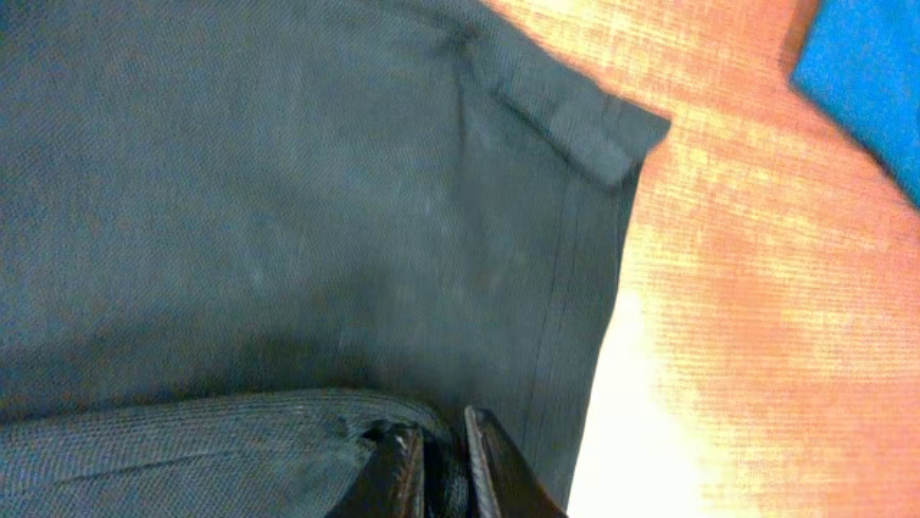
**Question:** Relative to the bright blue cloth at [857, 71], which way is the black fabric at [318, 179] in the photo: right or left?
**Answer:** left

**Question:** Picture-wise, is the black fabric at [318, 179] up or down from the bright blue cloth at [857, 71]?
**Answer:** down

